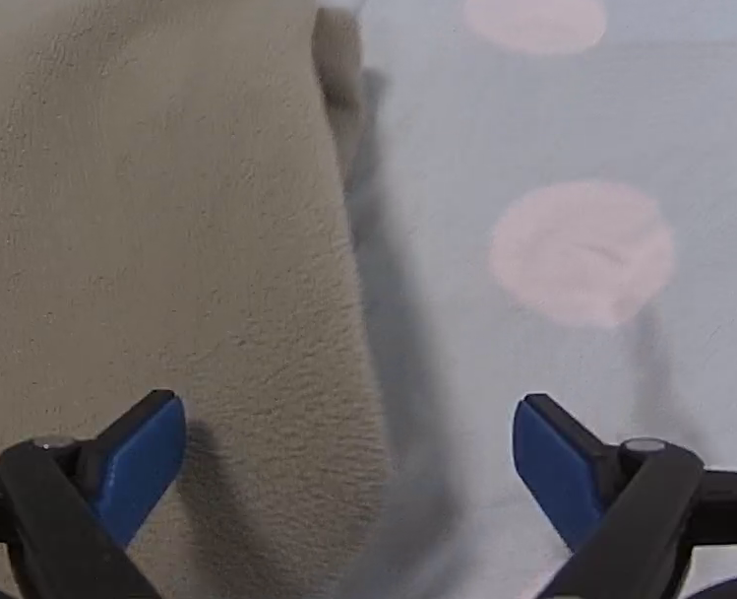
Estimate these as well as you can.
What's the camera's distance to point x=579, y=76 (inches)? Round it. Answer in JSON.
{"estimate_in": 12}

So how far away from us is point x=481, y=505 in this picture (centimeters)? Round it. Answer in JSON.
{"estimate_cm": 22}

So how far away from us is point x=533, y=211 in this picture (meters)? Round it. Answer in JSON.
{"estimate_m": 0.27}

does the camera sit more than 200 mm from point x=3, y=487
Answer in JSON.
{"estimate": false}

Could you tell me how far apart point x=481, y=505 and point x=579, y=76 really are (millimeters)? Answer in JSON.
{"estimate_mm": 196}

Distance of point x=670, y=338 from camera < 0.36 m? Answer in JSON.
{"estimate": true}

